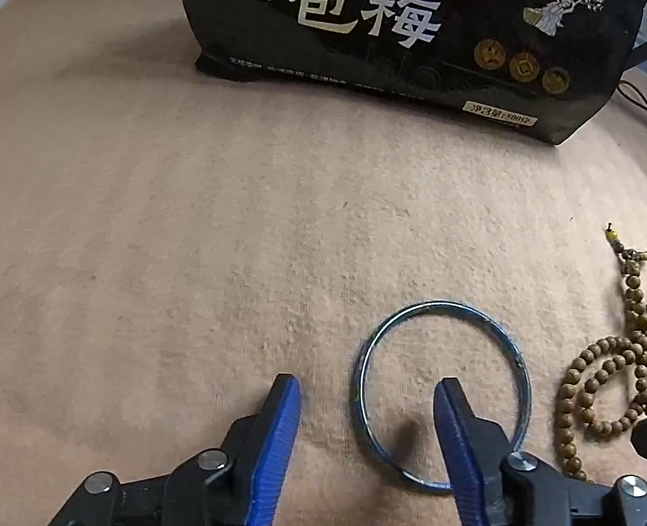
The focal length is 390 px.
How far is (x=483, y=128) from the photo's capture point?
0.203 metres

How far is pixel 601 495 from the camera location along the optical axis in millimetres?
56

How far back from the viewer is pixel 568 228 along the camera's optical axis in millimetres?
176

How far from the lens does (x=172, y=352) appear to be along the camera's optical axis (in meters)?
0.126

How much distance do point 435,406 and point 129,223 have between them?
0.136 meters

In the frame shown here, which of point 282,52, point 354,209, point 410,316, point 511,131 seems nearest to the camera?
point 410,316

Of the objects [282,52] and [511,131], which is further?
[511,131]

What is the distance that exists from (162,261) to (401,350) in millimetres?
96

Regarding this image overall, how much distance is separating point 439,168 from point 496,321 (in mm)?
80

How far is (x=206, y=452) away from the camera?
80 millimetres

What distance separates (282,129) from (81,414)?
0.150 meters

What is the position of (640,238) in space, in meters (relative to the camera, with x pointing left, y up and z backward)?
(-0.195, 0.019, -0.184)

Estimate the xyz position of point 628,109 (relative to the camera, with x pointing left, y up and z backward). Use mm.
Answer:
(-289, 158, -271)

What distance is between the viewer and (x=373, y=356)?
0.134m

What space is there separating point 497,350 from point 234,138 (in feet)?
0.487

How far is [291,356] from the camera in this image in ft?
0.429

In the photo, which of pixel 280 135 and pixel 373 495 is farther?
pixel 280 135

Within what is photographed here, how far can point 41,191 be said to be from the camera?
0.149 m

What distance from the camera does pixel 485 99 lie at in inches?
7.37

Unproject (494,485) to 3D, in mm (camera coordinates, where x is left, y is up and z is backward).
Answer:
(-34, -45, -64)

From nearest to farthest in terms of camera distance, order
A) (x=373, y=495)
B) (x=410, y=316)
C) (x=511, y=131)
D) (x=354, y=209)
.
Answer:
(x=373, y=495) → (x=410, y=316) → (x=354, y=209) → (x=511, y=131)

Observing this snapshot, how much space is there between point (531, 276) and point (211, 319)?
13.6 cm

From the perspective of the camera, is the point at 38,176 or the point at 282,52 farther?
the point at 282,52
